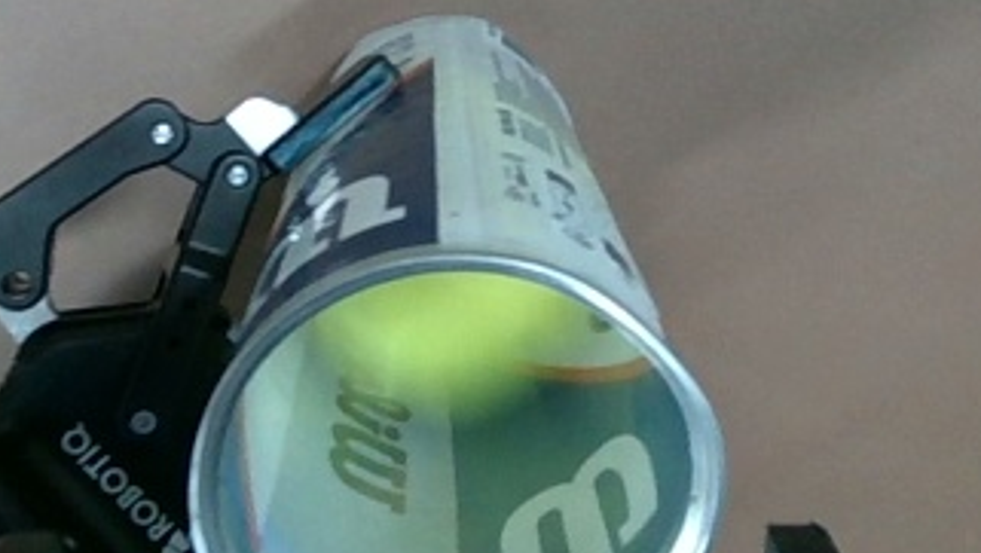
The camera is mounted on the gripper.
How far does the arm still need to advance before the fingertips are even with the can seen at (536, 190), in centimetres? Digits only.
4.2

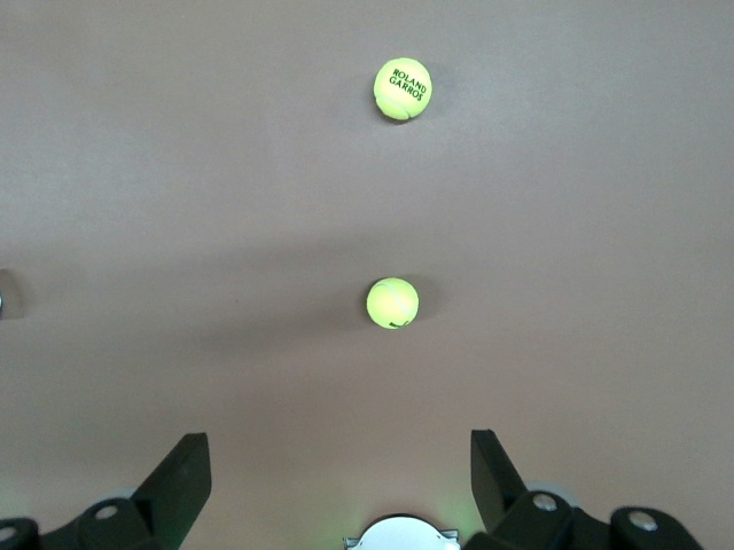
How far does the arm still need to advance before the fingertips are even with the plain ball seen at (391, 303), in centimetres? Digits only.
39.9

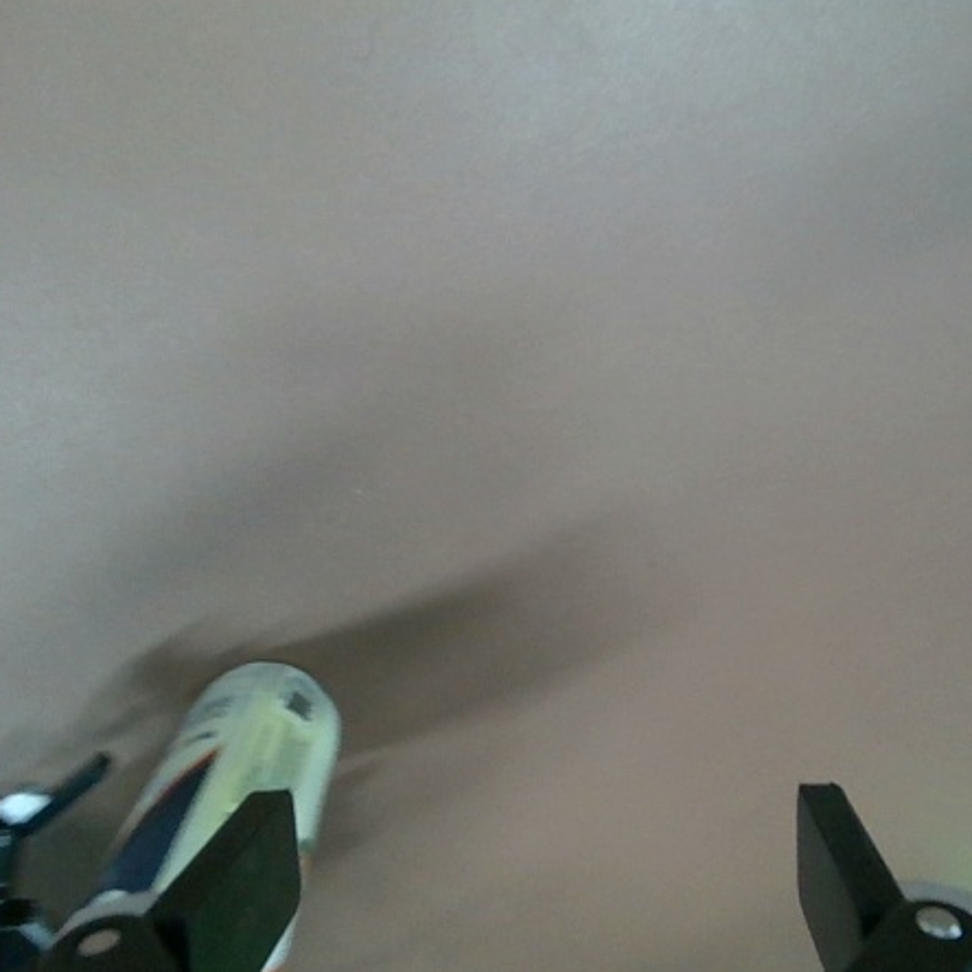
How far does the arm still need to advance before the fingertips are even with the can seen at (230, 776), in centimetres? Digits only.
18.5

